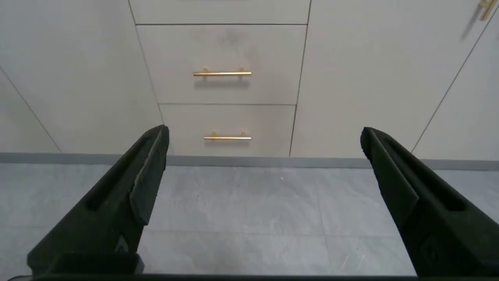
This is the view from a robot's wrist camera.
- How wide must the gripper open to fit around the drawer at (260, 49)?
- 21.0 cm
- What distance is the drawer at (260, 49) from the camera at?
- 61.1 cm
- Measure the drawer at (260, 49) for me, longest side.
- 39.2 cm
